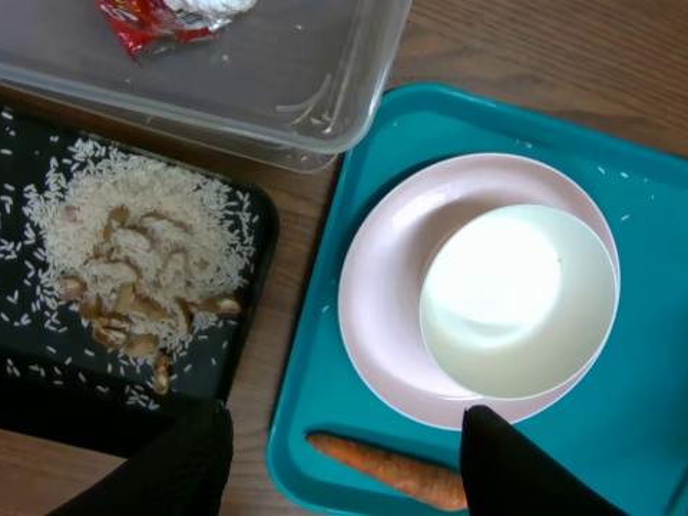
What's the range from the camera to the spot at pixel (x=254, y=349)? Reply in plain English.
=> The spot at pixel (x=254, y=349) has a depth from the camera of 12.6 inches.
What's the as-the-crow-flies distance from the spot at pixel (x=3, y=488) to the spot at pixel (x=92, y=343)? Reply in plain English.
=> The straight-line distance between the spot at pixel (x=3, y=488) and the spot at pixel (x=92, y=343) is 5.2 inches.
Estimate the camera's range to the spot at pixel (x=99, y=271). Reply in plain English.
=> Along the camera's viewing axis, the spot at pixel (x=99, y=271) is 11.2 inches out.
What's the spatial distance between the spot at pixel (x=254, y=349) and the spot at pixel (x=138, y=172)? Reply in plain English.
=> The vector from the spot at pixel (x=254, y=349) to the spot at pixel (x=138, y=172) has a length of 5.4 inches.
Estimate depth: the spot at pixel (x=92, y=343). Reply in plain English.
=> The spot at pixel (x=92, y=343) appears at a camera distance of 12.1 inches.
